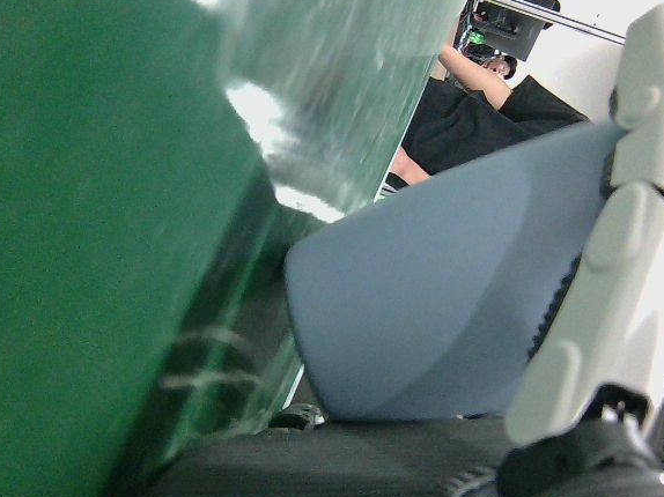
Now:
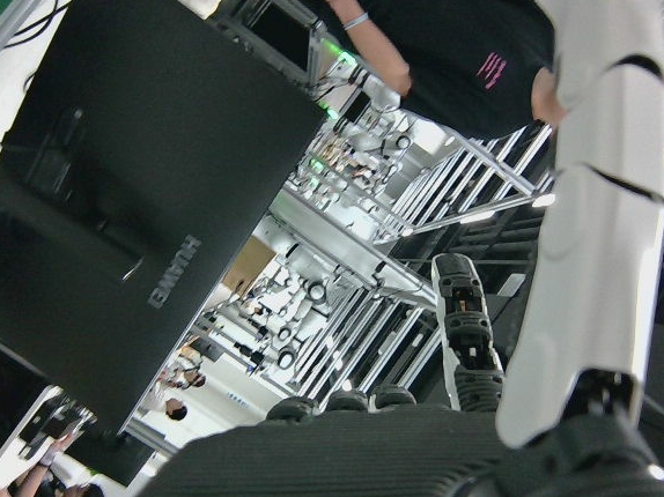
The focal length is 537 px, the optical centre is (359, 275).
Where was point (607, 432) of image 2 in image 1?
on the gripper
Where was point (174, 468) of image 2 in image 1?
on the gripper
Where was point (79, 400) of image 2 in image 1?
out of view
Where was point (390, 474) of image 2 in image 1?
on the gripper
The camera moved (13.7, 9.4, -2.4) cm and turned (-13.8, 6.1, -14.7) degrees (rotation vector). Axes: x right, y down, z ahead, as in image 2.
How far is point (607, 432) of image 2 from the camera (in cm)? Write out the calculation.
In image 1: it moves with the camera, so can't triangulate
Depth ≈ 6.7 cm
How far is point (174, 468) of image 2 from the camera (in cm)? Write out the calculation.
In image 1: it moves with the camera, so can't triangulate
Depth ≈ 8.1 cm
